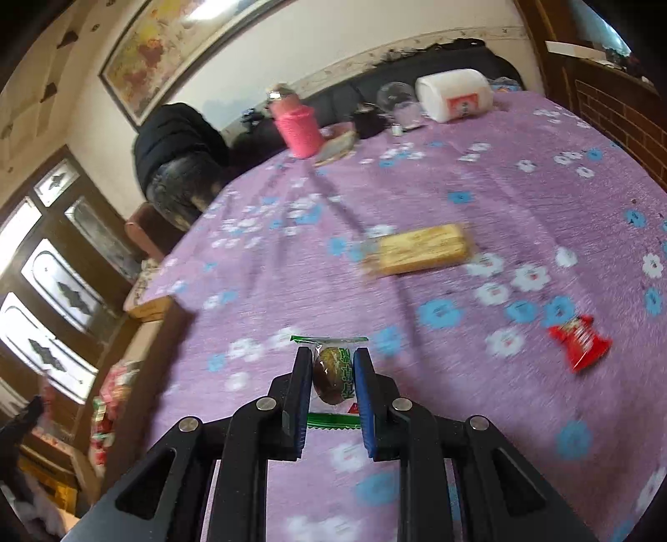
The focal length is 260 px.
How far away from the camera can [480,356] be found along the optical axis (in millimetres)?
119

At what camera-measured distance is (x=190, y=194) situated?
91.4 cm

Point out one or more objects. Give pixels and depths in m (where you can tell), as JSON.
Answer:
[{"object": "glass", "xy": [396, 98]}, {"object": "brown snack", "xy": [332, 373], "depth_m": 0.116}, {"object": "small red packet", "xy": [580, 340]}, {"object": "purple flowered tablecloth", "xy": [480, 188], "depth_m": 0.197}, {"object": "yellow biscuit pack", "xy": [421, 250], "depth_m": 0.173}]

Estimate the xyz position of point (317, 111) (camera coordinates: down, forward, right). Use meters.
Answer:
(-0.997, 1.201, -0.067)

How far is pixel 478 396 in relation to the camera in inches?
4.17

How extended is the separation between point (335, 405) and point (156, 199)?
3.855 feet

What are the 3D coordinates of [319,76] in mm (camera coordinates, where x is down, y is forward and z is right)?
(-1310, 1188, -58)

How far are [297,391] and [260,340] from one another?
0.438ft

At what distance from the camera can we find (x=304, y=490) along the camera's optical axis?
0.113m

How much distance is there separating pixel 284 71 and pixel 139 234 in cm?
133.9

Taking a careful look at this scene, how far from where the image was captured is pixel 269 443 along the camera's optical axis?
0.066 meters

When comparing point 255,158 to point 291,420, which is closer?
point 291,420

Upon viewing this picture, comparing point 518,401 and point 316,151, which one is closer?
point 518,401

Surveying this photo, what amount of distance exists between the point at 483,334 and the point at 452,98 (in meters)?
0.360

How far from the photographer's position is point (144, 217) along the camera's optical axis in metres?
1.126

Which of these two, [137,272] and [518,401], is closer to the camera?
[518,401]

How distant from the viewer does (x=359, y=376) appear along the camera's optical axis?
99 millimetres

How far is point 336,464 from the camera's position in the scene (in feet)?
0.385
